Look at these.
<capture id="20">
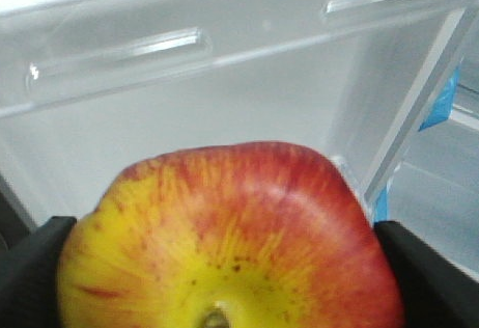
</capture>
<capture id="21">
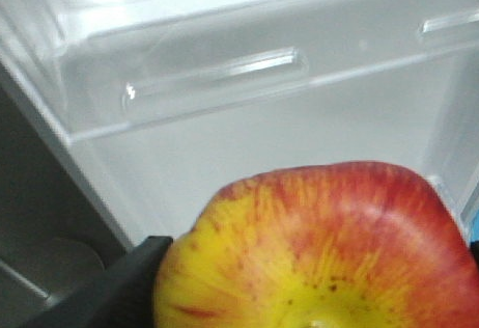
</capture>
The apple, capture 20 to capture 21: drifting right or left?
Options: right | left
right
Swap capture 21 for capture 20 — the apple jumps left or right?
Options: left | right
left
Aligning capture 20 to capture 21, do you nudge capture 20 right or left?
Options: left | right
right
